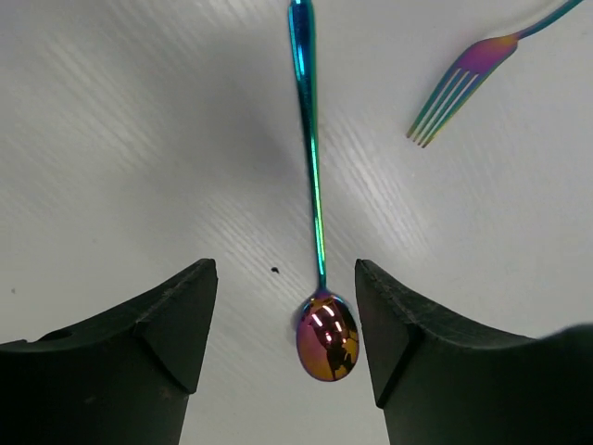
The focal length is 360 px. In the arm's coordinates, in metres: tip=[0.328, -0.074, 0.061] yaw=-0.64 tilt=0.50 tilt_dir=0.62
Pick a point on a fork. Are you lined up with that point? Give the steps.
Fork: pixel (485, 56)
Where the gripper would land: (273, 219)
Offset right in the image ≈ 0.102 m
Offset up in the image ≈ 0.080 m
Image right, in the arm's axes = (cos(yaw), sin(yaw)) = (cos(-0.64), sin(-0.64)) = (0.802, -0.597)
Image up, in the arm's axes = (-sin(yaw), cos(yaw)) = (0.597, 0.802)
Move = offset right × image right + offset up × image up = 0.102 × (0.802, -0.597) + 0.080 × (0.597, 0.802) = (0.130, 0.003) m
Target = tip + move = (0.328, -0.074) + (0.130, 0.003) = (0.458, -0.071) m
Length of the move = √(0.130² + 0.003²) = 0.130 m
Lined up (within 0.02 m)? 0.130 ≥ 0.02, so no
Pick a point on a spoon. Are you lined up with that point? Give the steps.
Spoon: pixel (326, 324)
Where the gripper would land: (273, 219)
Offset right in the image ≈ 0.029 m
Offset up in the image ≈ -0.066 m
Image right, in the arm's axes = (cos(yaw), sin(yaw)) = (cos(-0.64), sin(-0.64)) = (0.802, -0.597)
Image up, in the arm's axes = (-sin(yaw), cos(yaw)) = (0.597, 0.802)
Move = offset right × image right + offset up × image up = 0.029 × (0.802, -0.597) + (-0.066) × (0.597, 0.802) = (-0.016, -0.070) m
Target = tip + move = (0.328, -0.074) + (-0.016, -0.070) = (0.312, -0.144) m
Length of the move = √((-0.016)² + (-0.070)²) = 0.072 m
Lined up (within 0.02 m)? 0.072 ≥ 0.02, so no
